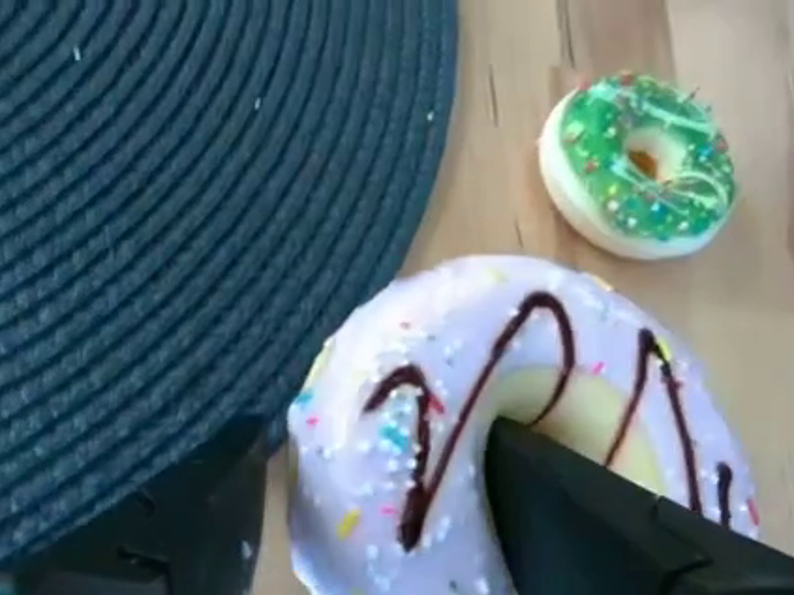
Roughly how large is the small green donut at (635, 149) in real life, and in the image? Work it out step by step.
Physical span ≈ 4.6 cm
Edges: (591, 85), (686, 251)
Span in pixels = √((686 - 591)² + (251 - 85)²) = 191 px
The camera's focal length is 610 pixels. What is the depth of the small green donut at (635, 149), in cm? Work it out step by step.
Depth = focal length · physical span / span in pixels = 610 · 4.6 / 191 = 14.7 cm
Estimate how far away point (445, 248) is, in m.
0.14
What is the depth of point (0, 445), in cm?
10.3
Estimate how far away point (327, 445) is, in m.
0.09
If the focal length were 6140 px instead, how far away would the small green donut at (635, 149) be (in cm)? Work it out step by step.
Depth = focal length · physical span / span in pixels = 6140 · 4.6 / 191 = 147.9 cm
